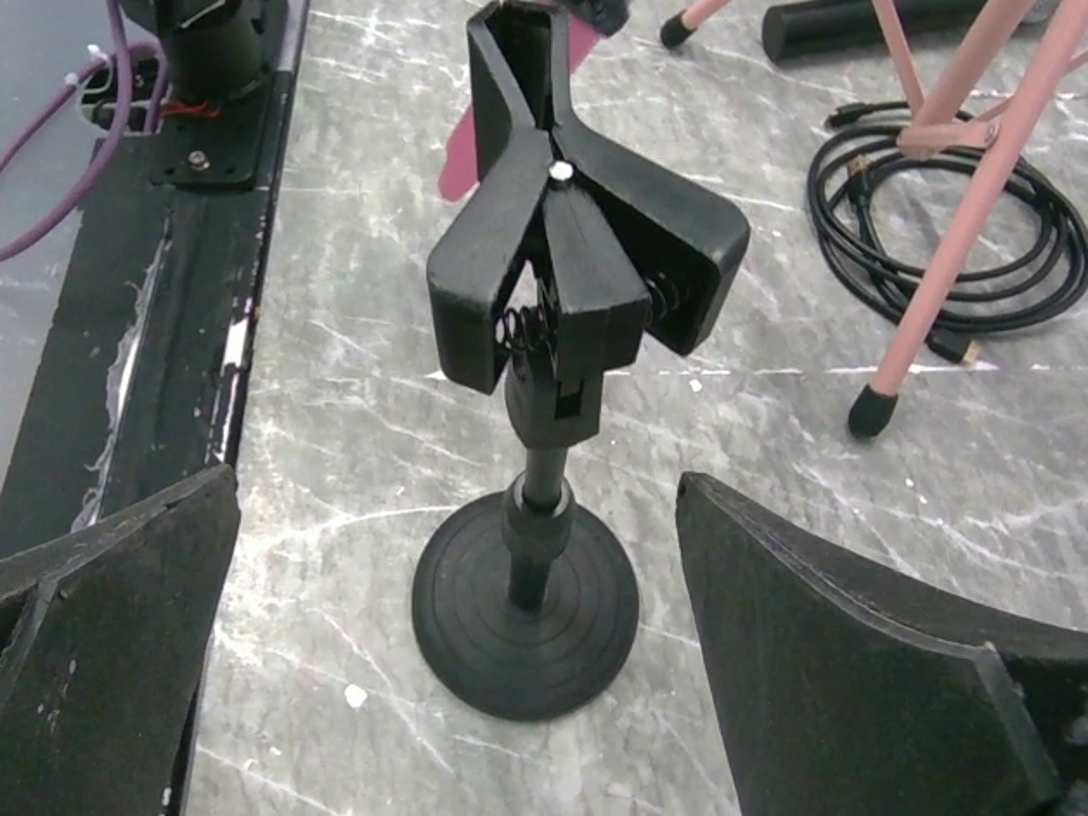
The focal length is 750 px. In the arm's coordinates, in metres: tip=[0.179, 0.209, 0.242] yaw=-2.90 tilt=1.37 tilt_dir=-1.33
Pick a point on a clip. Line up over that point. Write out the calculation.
Clip: at (582, 271)
Going straight down, the gripper lands at: (472, 669)
Offset right in the picture ~ 0.022 m
Offset up in the picture ~ 0.016 m
Picture right, in the arm's axes = (cos(yaw), sin(yaw)) = (cos(-2.90), sin(-2.90)) = (-0.971, -0.239)
Picture up, in the arm's axes = (-sin(yaw), cos(yaw)) = (0.239, -0.971)
Move = offset right * picture right + offset up * picture up = 0.022 * (-0.971, -0.239) + 0.016 * (0.239, -0.971) = (-0.018, -0.021) m
New position = tip + move = (0.179, 0.209) + (-0.018, -0.021) = (0.161, 0.188) m
Length of the move = sqrt((-0.018)**2 + (-0.021)**2) = 0.028 m
Already lined up (within 0.02 m)? 0.028 >= 0.02, so no
